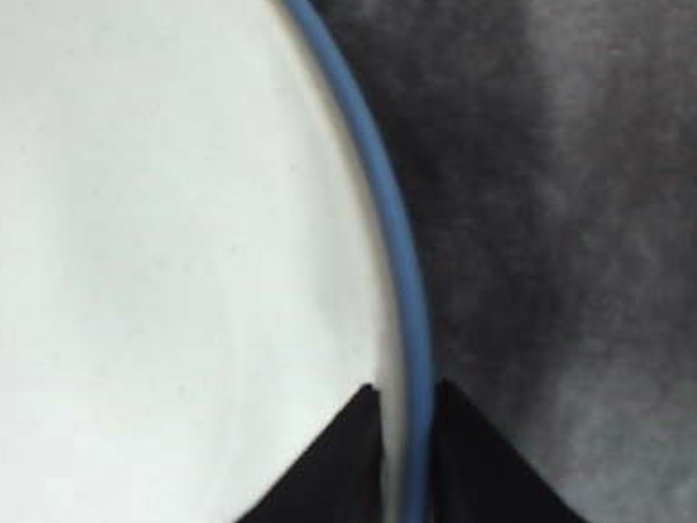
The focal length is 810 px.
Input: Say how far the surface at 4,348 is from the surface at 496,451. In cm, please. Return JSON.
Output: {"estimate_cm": 12.6}
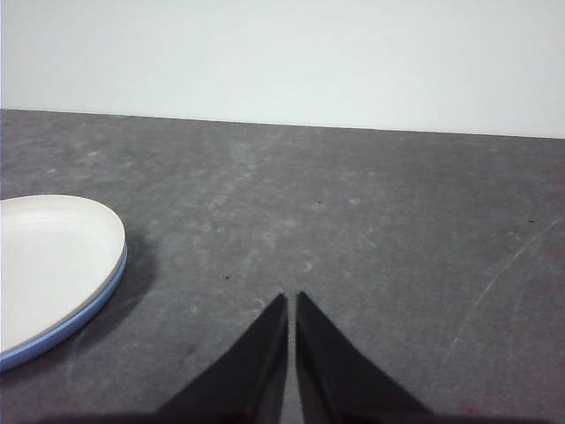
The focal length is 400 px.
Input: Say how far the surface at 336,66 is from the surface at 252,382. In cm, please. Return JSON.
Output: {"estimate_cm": 66.4}
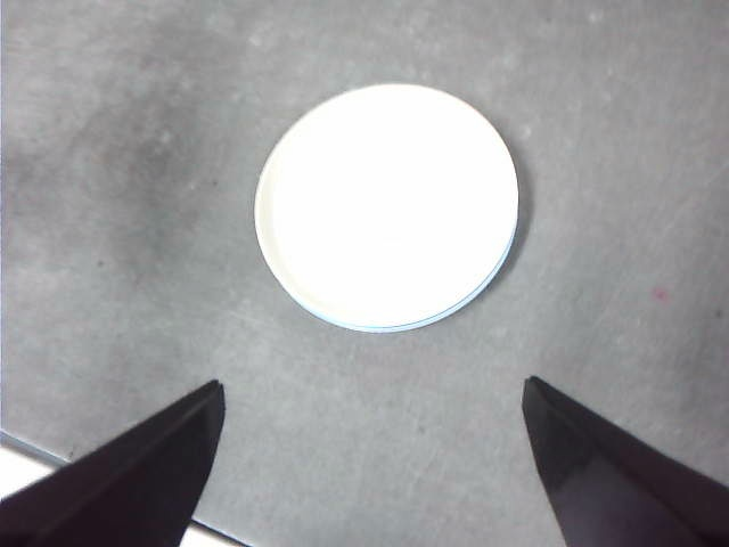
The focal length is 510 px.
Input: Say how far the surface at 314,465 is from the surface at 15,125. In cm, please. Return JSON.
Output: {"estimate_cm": 47.5}
